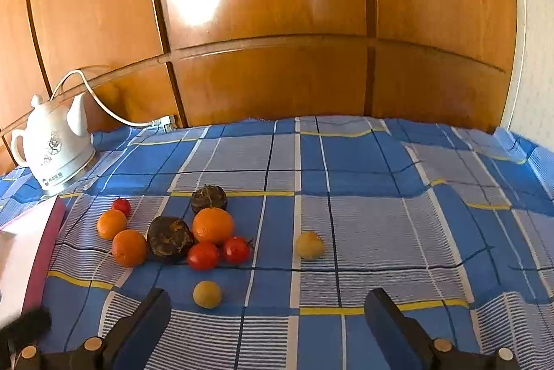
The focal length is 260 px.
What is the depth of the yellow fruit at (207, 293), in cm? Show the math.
Actual size ≈ 2.4 cm
Edges: (207, 280), (207, 309)
Size in the image = 309 - 280 = 29 px
Distance = focal length * actual size / size in the image = 260 * 2.4 / 29 = 21.5 cm
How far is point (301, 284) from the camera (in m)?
0.220
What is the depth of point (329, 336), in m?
0.177
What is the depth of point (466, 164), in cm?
33.2
